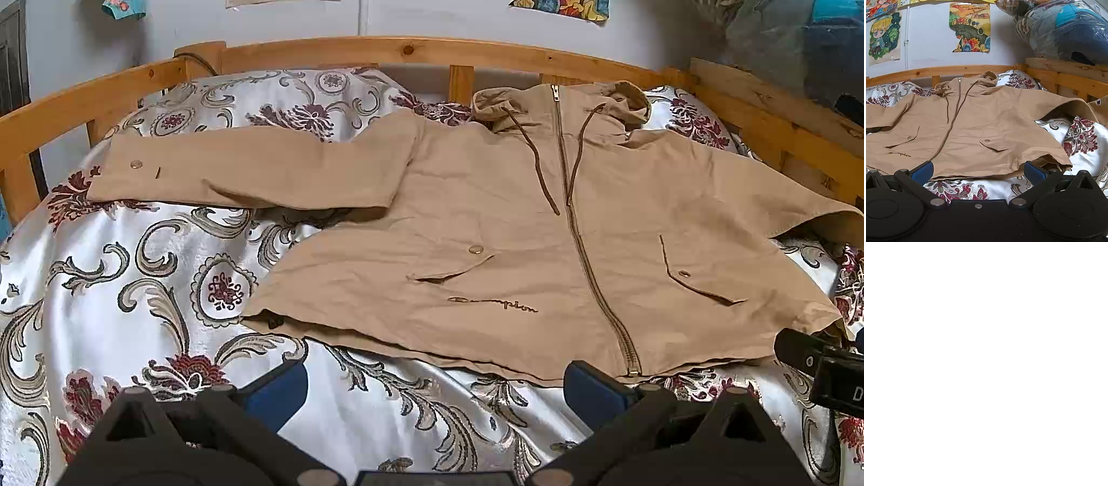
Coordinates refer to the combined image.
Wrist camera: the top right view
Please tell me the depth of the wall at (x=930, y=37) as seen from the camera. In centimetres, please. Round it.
73 centimetres
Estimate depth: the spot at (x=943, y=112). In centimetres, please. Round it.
56 centimetres
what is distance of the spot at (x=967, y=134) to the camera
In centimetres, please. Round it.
43 centimetres
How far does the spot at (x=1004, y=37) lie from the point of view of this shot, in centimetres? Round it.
82 centimetres
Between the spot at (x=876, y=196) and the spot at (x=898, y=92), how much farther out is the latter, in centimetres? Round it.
61 centimetres
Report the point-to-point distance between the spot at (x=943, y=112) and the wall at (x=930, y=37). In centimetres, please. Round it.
56 centimetres
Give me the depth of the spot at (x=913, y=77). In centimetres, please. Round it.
74 centimetres
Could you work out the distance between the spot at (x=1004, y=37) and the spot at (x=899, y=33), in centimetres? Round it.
70 centimetres
